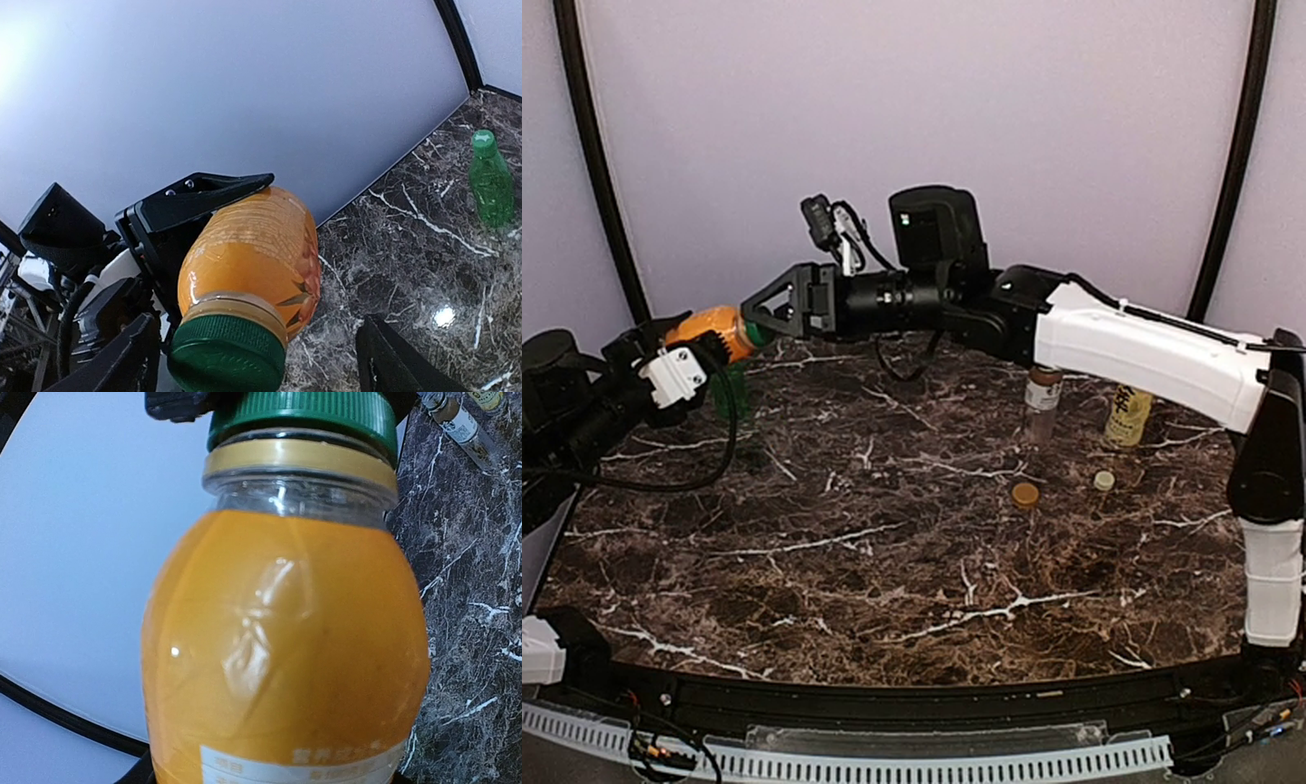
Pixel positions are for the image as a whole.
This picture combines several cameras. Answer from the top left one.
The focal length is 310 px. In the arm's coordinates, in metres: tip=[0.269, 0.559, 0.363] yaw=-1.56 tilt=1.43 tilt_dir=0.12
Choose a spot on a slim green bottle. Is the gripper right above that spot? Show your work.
Slim green bottle: at (491, 179)
Where the gripper would land: (260, 332)
Offset right in the image ≈ 0.173 m
Offset up in the image ≈ 0.201 m
Image right, in the arm's axes = (cos(yaw), sin(yaw)) = (cos(-1.56), sin(-1.56)) = (0.011, -1.000)
Image up, in the arm's axes = (-sin(yaw), cos(yaw)) = (1.000, 0.011)
Move = offset right × image right + offset up × image up = 0.173 × (0.011, -1.000) + 0.201 × (1.000, 0.011) = (0.203, -0.171) m
New position = tip + move = (0.269, 0.559) + (0.203, -0.171) = (0.472, 0.388) m
Distance to move = √(0.203² + (-0.171)²) = 0.265 m
Lined up (within 0.02 m)? 0.265 ≥ 0.02, so no
